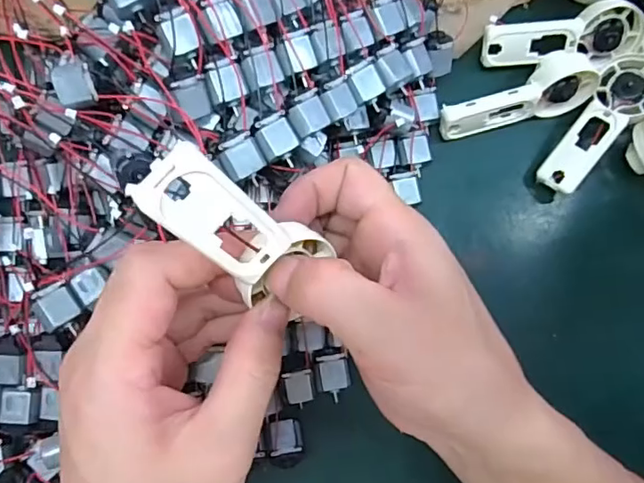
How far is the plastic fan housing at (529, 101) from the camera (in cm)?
32.7
